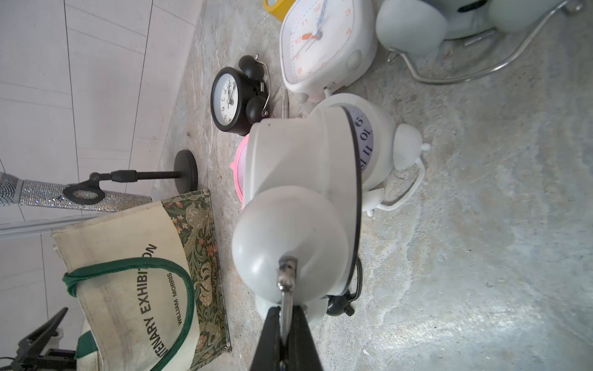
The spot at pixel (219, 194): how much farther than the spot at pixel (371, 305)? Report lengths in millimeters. 211
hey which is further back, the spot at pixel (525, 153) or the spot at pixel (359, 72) spot at pixel (359, 72)
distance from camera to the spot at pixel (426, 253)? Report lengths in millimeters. 186
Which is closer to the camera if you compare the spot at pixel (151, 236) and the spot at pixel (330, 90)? spot at pixel (330, 90)
